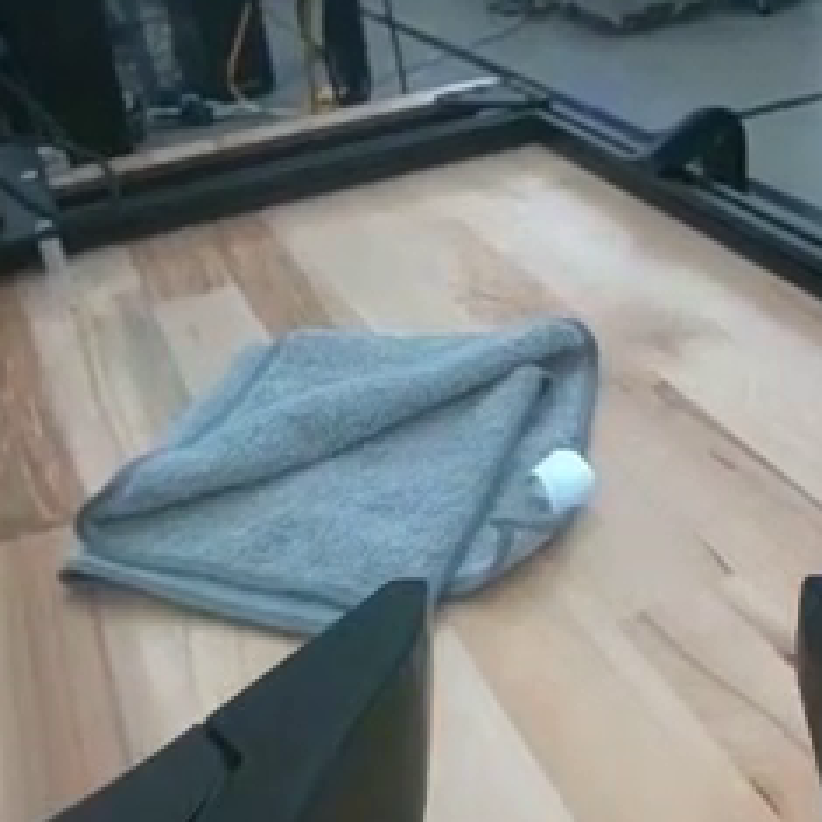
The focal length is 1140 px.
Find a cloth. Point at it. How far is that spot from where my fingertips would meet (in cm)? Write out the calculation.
Where the fingertips would meet: pixel (616, 614), depth ≈ 10.9 cm
Cloth: pixel (330, 484), depth ≈ 40.1 cm
Forward = object depth - fingertip depth = 40.1 - 10.9 = 29.2 cm
Right of the fingertips ≈ -7.3 cm
Down from the fingertips ≈ 0.4 cm
Straight-line distance = sqrt(forward^2 + right^2 + down^2) = sqrt(29.2^2 + (-7.3)^2 + 0.4^2) = 30.1 cm
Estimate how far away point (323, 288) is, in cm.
57.9
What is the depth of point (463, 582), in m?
0.356
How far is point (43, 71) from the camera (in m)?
0.978
